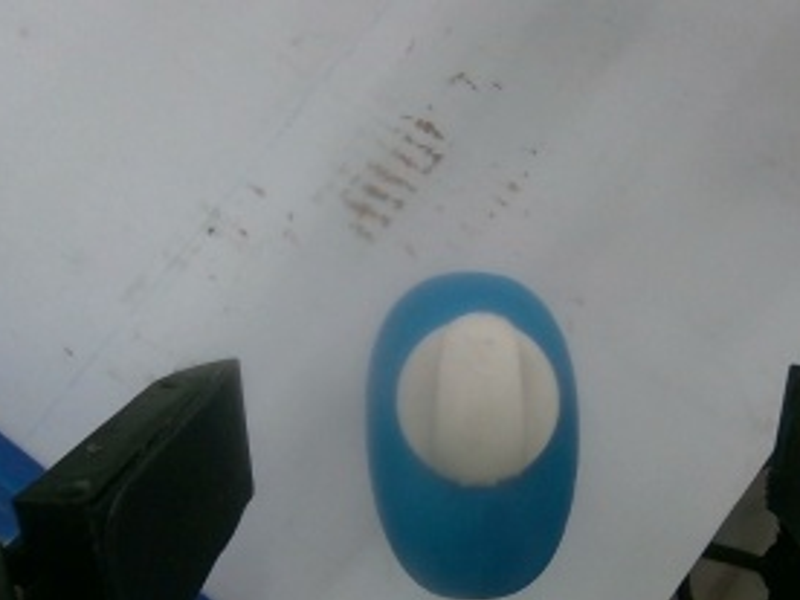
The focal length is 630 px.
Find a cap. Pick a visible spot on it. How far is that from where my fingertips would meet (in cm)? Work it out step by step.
Where the fingertips would meet: at (501, 384), depth: about 11.2 cm
Cap: at (476, 395), depth: about 11.7 cm
Forward = object depth - fingertip depth = 11.7 - 11.2 = 0.5 cm
Right of the fingertips: about -0.4 cm
Down from the fingertips: about 0.2 cm
Distance = sqrt(forward^2 + right^2 + down^2) = sqrt(0.5^2 + (-0.4)^2 + 0.2^2) = 0.7 cm
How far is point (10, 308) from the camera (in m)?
0.319
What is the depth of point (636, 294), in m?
0.321
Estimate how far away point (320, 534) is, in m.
0.305
